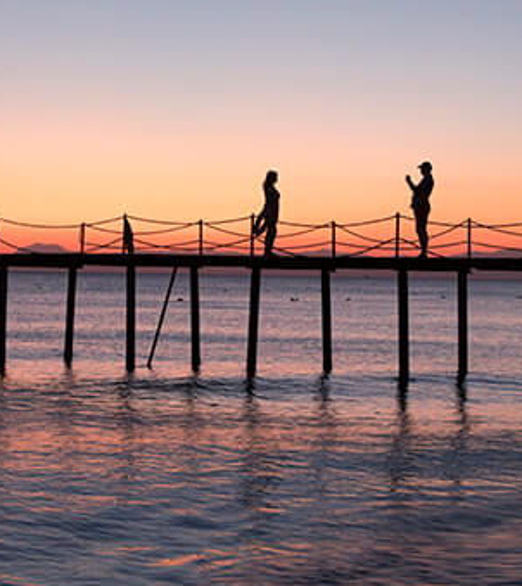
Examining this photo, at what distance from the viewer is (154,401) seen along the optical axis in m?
28.2

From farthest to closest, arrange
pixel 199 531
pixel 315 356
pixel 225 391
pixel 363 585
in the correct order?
pixel 315 356
pixel 225 391
pixel 199 531
pixel 363 585

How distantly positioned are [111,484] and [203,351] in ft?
103

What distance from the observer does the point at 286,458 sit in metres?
19.4

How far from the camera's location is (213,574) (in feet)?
37.4

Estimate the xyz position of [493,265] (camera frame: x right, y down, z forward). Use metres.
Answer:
(6.55, -0.79, 29.62)

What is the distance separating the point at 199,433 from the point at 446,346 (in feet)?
113

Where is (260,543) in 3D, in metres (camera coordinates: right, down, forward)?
(-0.02, 3.12, 12.93)

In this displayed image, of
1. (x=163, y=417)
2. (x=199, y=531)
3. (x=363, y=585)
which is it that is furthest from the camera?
(x=163, y=417)

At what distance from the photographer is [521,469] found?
61.9 ft

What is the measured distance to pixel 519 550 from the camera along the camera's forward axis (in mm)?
12788

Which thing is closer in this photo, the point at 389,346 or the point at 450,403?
the point at 450,403

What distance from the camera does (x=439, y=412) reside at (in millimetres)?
26883

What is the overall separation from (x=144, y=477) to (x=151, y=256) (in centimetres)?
1615

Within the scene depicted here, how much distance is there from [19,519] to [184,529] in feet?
7.59

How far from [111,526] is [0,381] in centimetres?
2007

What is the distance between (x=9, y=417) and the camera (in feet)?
79.9

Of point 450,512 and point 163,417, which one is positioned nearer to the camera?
point 450,512

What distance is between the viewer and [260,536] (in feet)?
43.6

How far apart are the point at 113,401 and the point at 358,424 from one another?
7.28 metres

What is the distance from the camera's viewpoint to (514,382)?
1389 inches

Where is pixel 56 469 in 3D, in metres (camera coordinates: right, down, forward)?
(-3.60, 3.11, 17.92)
